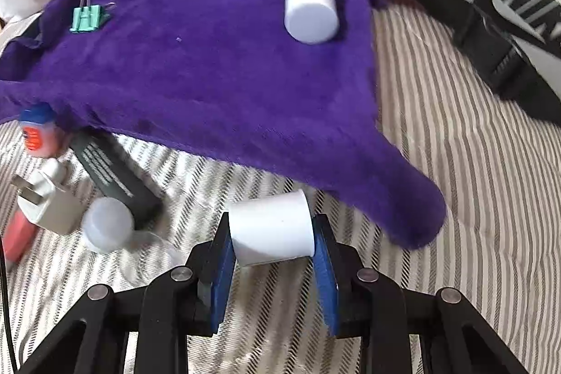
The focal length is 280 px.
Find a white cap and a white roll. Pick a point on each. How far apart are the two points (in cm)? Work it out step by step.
White cap: pixel (108, 225), depth ≈ 10.7 cm
White roll: pixel (272, 227), depth ≈ 10.5 cm
Offset in the image plane ≈ 7.4 cm
Depth offset = 10.7 - 10.5 = 0.2 cm
Straight-line distance = √(offset in the image plane² + depth offset²) = √(7.4² + 0.2²) = 7.4 cm
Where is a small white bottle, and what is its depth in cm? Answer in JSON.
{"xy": [310, 7], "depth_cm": 16.4}
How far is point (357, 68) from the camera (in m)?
0.14
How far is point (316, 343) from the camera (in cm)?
10.1
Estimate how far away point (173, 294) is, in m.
0.07
